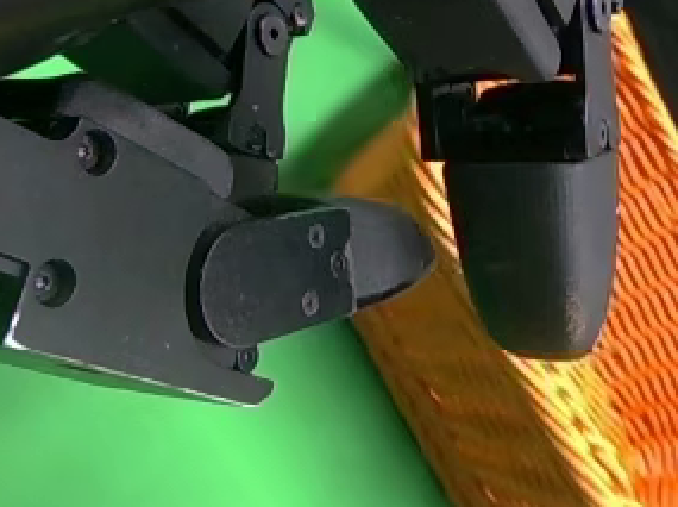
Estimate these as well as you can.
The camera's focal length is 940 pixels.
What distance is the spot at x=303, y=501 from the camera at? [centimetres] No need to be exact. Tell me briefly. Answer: Roughly 31 centimetres.
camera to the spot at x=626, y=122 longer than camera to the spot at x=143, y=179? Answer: yes
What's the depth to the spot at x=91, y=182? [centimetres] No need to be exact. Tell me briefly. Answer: Estimated at 9 centimetres.
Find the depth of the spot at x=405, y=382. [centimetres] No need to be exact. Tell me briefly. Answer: The spot at x=405, y=382 sits about 34 centimetres away.
